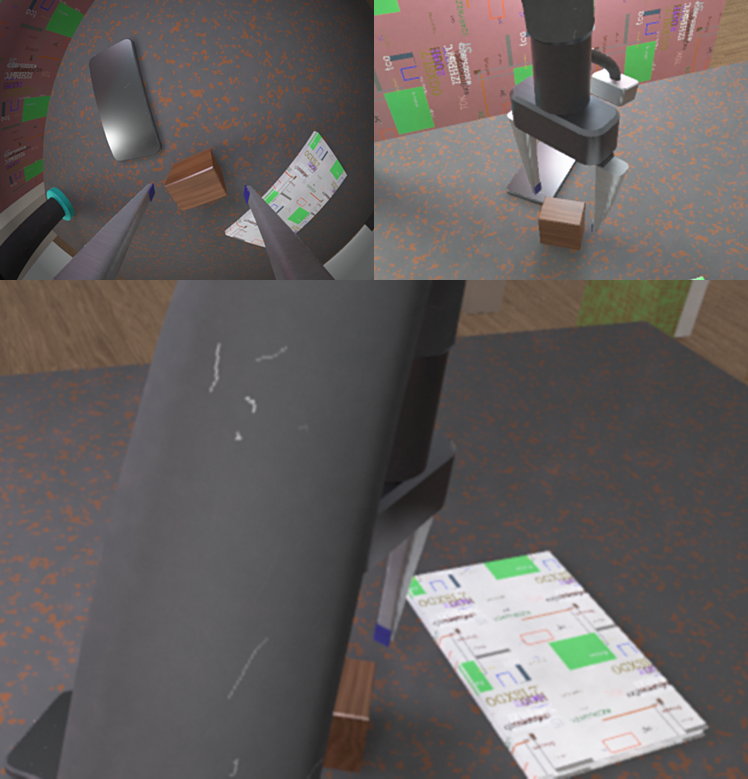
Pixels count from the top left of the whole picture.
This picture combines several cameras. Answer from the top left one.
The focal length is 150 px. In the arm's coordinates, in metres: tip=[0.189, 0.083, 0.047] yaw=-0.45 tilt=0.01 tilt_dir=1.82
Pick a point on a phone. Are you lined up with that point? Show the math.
Phone: at (124, 102)
Going straight down, the gripper lands at: (198, 189)
Offset right in the image: about -0.097 m
Offset up in the image: about 0.083 m
Image right, in the arm's axes = (cos(yaw), sin(yaw)) = (cos(-0.45), sin(-0.45)) = (0.900, -0.435)
Image up, in the arm's axes = (-sin(yaw), cos(yaw)) = (0.435, 0.900)
Move = offset right * image right + offset up * image up = -0.097 * (0.900, -0.435) + 0.083 * (0.435, 0.900) = (-0.051, 0.117) m
Target = tip + move = (0.189, 0.083) + (-0.051, 0.117) = (0.138, 0.200) m
Distance to move = sqrt((-0.051)^2 + 0.117^2) = 0.128 m
Lined up (within 0.02 m)? 0.128 >= 0.02, so no
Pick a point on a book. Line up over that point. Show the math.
Book: at (297, 190)
Going straight down, the gripper lands at: (198, 189)
Offset right in the image: about 0.157 m
Offset up in the image: about -0.044 m
Image right, in the arm's axes = (cos(yaw), sin(yaw)) = (cos(-0.45), sin(-0.45)) = (0.900, -0.435)
Image up, in the arm's axes = (-sin(yaw), cos(yaw)) = (0.435, 0.900)
Move = offset right * image right + offset up * image up = 0.157 * (0.900, -0.435) + (-0.044) * (0.435, 0.900) = (0.122, -0.108) m
Target = tip + move = (0.189, 0.083) + (0.122, -0.108) = (0.311, -0.025) m
Distance to move = sqrt(0.122^2 + (-0.108)^2) = 0.163 m
Lined up already (within 0.02 m)? 0.163 >= 0.02, so no
